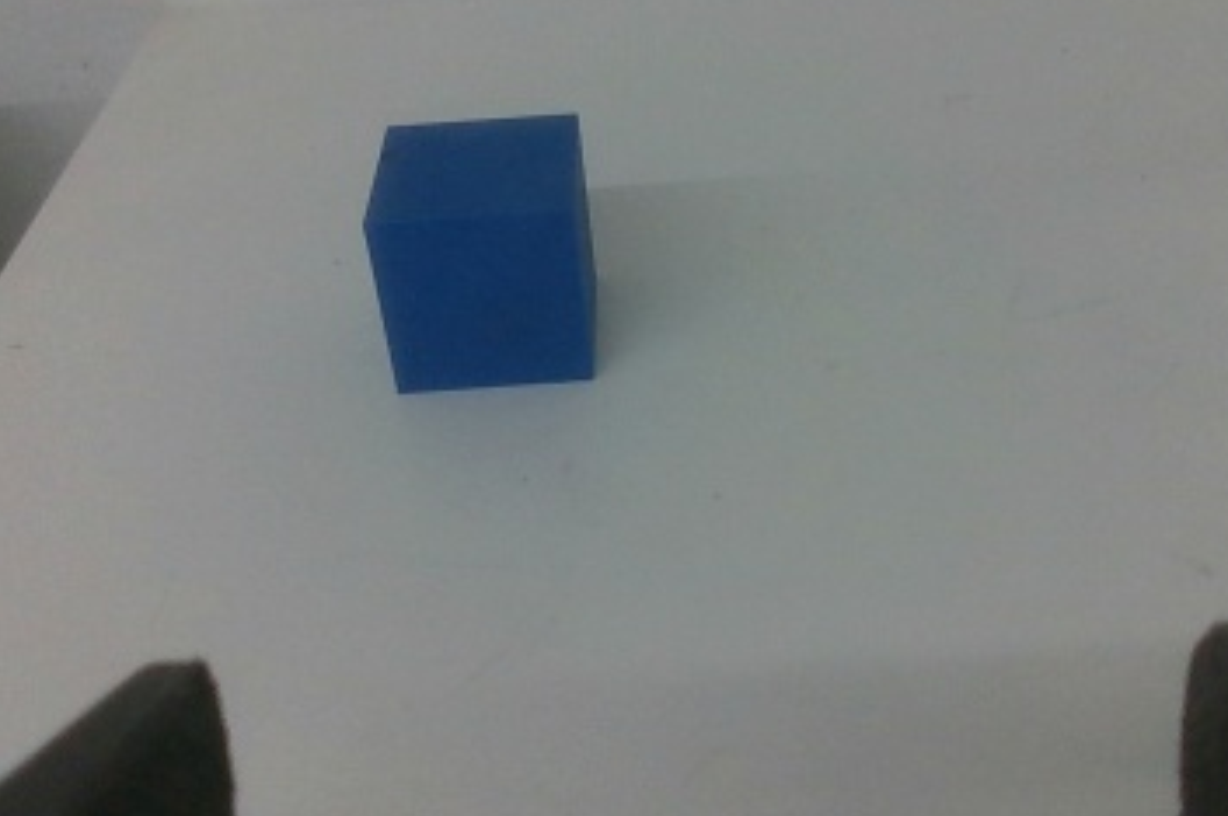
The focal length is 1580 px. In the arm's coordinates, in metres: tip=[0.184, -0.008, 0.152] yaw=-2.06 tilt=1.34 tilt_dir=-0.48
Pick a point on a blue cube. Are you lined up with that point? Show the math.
Blue cube: pixel (486, 252)
Spot straight below the gripper: below the picture
Gap right in the picture: about -0.050 m
Gap up in the picture: about 0.240 m
Picture right, in the arm's axes = (cos(yaw), sin(yaw)) = (cos(-2.06), sin(-2.06)) = (-0.470, -0.883)
Picture up, in the arm's axes = (-sin(yaw), cos(yaw)) = (0.883, -0.470)
Move = gap right * picture right + gap up * picture up = -0.050 * (-0.470, -0.883) + 0.240 * (0.883, -0.470) = (0.235, -0.069) m
Goal = tip + move = (0.184, -0.008) + (0.235, -0.069) = (0.419, -0.077) m
Distance to move = sqrt(0.235^2 + (-0.069)^2) = 0.245 m
Lined up (within 0.02 m)? 0.245 >= 0.02, so no
